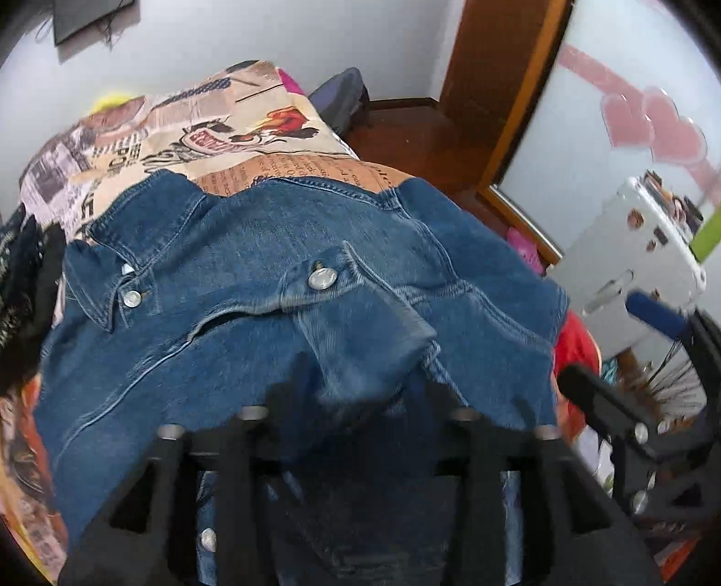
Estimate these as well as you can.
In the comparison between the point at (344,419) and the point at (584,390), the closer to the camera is the point at (584,390).
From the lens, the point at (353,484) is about 0.116 metres away.
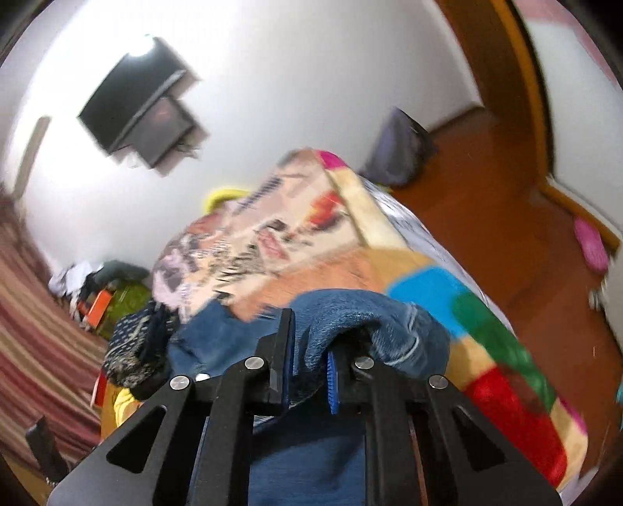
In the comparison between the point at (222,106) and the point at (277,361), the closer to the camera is the point at (277,361).
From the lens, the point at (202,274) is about 0.663 metres away.
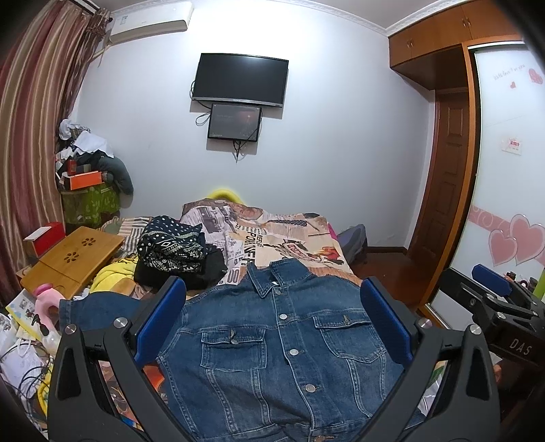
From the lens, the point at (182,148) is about 1.533 metres away.
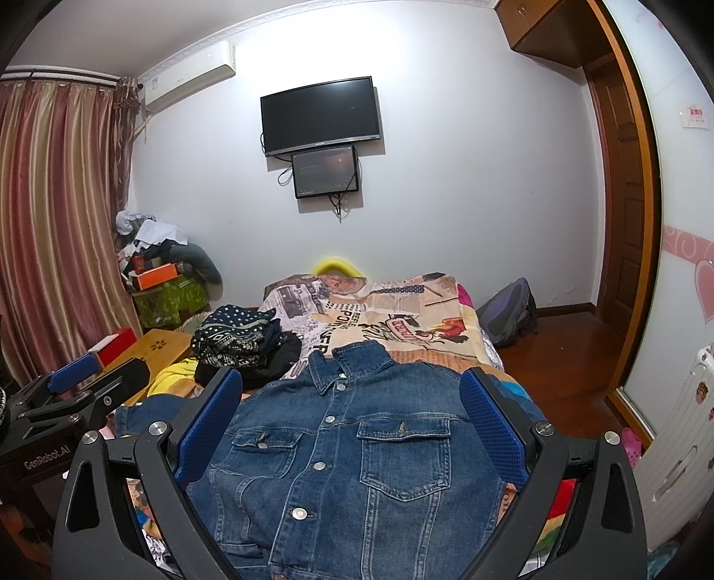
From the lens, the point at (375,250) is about 1.737 metres away.
